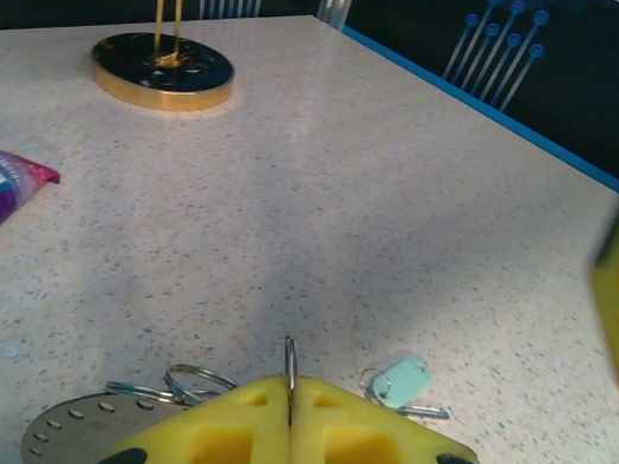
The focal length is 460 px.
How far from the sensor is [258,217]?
0.377m

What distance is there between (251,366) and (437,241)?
0.219 meters

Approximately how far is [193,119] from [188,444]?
433 mm

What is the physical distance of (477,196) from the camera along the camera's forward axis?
495 mm

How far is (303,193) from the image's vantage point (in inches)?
16.51

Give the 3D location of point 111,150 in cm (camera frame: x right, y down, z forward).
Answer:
(-17.3, -7.1, 39.2)

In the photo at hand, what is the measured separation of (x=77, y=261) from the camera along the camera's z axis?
0.296 m

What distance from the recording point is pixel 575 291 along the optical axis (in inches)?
16.27

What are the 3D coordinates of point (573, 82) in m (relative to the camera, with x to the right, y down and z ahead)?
(0.361, -0.205, 0.645)

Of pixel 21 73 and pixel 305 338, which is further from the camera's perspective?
pixel 21 73

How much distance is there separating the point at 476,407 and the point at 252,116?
35.7 cm

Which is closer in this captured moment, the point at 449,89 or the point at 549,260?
the point at 549,260

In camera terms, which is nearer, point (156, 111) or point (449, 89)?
point (156, 111)

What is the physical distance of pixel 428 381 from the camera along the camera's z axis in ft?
0.975

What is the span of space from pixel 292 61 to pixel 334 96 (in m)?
0.099

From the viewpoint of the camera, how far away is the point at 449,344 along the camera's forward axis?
32.9 centimetres

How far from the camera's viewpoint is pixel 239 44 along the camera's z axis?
0.645m

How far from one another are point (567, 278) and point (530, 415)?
6.76 inches

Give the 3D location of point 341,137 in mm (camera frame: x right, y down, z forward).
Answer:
(35, -105, 516)

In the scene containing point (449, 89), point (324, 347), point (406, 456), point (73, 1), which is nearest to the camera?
point (406, 456)

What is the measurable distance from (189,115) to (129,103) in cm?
6.1

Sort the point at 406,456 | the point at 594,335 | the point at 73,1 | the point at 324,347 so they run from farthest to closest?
the point at 73,1, the point at 594,335, the point at 324,347, the point at 406,456

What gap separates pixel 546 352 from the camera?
34.7 cm
